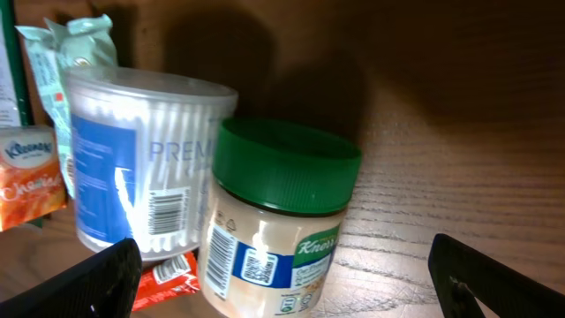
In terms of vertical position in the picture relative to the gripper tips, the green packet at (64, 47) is further up.
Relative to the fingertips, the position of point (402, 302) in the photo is lower.
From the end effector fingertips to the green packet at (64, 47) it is 18.7 cm.
